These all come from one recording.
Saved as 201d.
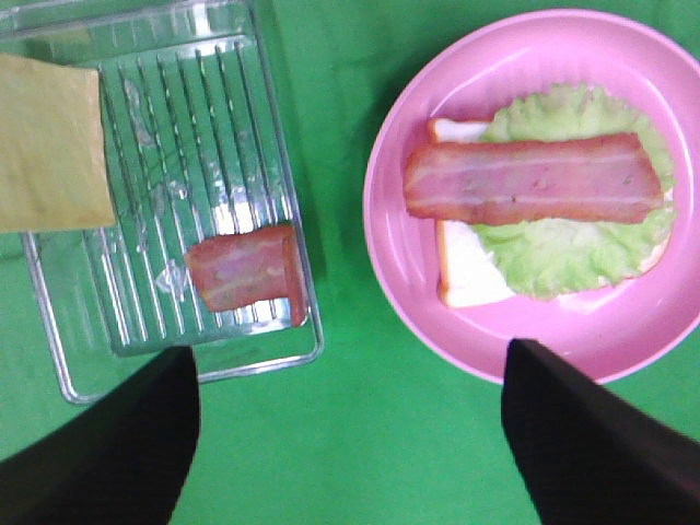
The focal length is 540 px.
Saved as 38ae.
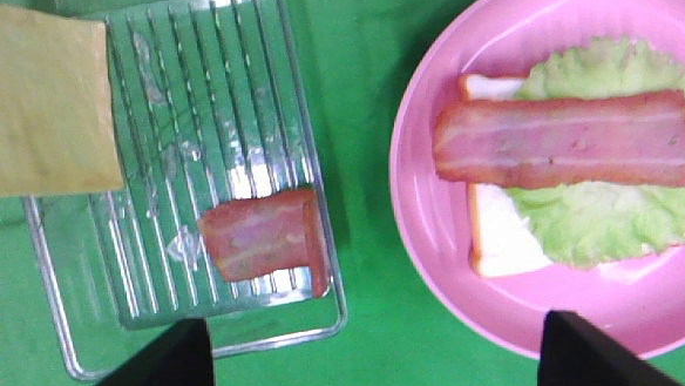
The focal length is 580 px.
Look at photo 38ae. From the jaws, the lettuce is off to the right as seen in the photo.
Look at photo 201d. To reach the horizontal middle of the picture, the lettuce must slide left.
